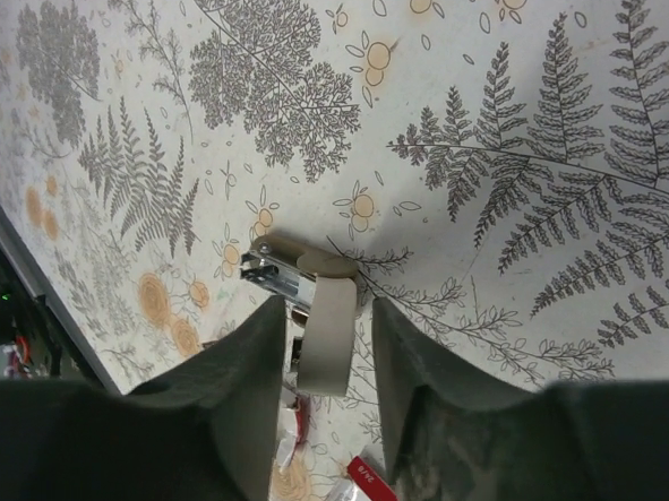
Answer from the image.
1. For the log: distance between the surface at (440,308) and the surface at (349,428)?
Taking depth into account, the surface at (440,308) and the surface at (349,428) are 8 cm apart.
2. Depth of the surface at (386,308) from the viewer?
Along the camera's viewing axis, the surface at (386,308) is 13 cm out.
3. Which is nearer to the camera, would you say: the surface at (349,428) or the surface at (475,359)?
Comparing the surface at (349,428) and the surface at (475,359), the smaller distance from the camera belongs to the surface at (475,359).
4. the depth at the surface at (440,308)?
In camera coordinates, the surface at (440,308) has a depth of 17 cm.
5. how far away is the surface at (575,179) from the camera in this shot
In camera coordinates, the surface at (575,179) has a depth of 14 cm.
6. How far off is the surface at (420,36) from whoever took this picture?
The surface at (420,36) lies at roughly 16 cm from the camera.
